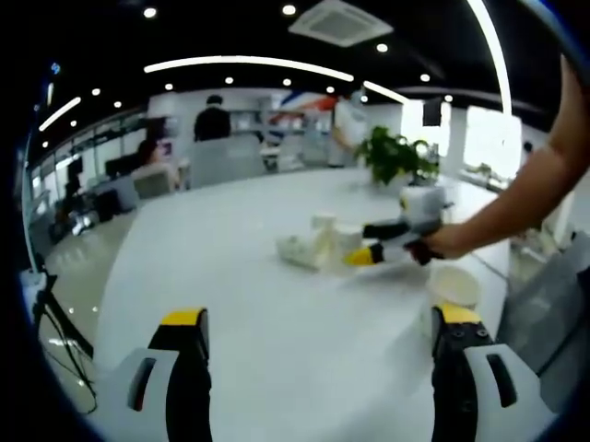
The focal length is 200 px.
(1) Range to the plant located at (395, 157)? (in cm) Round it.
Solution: It's roughly 71 cm from the lens.
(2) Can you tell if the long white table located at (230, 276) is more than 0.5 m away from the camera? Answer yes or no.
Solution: No.
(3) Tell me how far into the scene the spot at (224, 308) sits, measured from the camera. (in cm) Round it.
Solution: Close to 26 cm.
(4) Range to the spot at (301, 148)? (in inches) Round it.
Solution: Depth: 108 in.
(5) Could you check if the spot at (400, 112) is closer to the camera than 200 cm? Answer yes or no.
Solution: No.
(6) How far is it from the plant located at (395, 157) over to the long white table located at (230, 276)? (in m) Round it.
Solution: About 0.72 m, straight-line.
